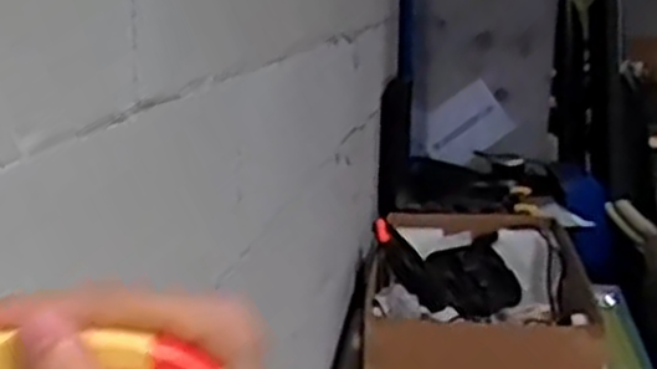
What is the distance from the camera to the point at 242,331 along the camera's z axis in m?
0.312

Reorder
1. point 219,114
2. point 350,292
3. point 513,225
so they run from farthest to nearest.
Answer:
point 513,225 → point 350,292 → point 219,114

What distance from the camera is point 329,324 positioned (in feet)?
5.516

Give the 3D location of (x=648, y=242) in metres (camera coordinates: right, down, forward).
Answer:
(0.710, 0.130, 2.180)

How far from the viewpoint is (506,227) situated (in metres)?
1.997

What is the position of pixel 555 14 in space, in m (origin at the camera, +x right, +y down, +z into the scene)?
(0.650, -0.488, 2.798)

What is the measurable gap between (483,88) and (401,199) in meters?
0.461

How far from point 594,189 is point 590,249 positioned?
0.134m

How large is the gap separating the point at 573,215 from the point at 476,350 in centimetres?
77.1

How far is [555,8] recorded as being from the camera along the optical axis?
2.797 m

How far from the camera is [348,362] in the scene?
170.5 centimetres

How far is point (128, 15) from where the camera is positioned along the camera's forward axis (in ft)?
2.153

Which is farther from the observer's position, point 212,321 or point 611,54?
point 611,54

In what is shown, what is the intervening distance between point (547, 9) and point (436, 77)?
397 mm

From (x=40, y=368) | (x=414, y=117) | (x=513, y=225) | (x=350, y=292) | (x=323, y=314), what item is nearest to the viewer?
(x=40, y=368)

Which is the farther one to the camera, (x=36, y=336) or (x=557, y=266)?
(x=557, y=266)

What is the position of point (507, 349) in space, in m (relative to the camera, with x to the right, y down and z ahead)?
(0.266, 0.247, 1.449)

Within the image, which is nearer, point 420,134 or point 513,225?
point 513,225

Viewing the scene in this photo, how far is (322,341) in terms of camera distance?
1642 millimetres

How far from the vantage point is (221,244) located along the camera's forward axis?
3.052ft

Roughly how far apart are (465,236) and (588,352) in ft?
1.758

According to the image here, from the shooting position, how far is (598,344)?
1447 mm

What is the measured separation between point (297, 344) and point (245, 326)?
4.176ft
